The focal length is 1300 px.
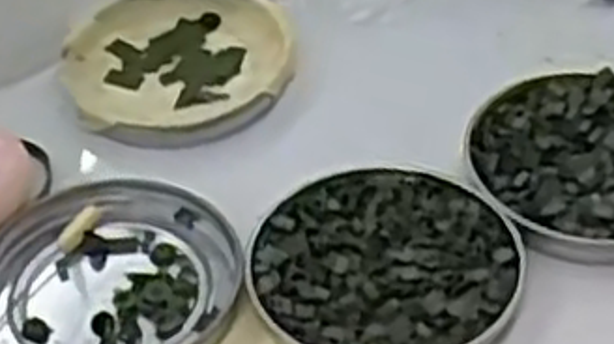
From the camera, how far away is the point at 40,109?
46.3 cm

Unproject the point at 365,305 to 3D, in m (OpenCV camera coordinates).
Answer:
(0.017, 0.038, 0.371)

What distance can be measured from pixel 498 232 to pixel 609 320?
0.041m

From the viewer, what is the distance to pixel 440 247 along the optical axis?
385 millimetres

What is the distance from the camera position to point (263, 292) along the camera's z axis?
0.375 meters

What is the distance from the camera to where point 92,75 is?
1.532ft

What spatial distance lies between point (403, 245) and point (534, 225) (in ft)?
0.128

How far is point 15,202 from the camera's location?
0.400 meters

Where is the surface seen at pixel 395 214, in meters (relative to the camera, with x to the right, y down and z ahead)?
(0.027, 0.013, 0.398)

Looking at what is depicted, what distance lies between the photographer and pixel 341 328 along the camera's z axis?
365 mm

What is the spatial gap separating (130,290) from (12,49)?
0.420ft

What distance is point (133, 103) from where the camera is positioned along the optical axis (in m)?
0.454

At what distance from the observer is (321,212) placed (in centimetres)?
39.7

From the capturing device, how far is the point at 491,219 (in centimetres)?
39.2

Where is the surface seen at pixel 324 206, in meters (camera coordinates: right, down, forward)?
(0.005, 0.011, 0.400)

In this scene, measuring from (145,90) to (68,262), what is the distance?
84mm

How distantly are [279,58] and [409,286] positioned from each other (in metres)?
0.118
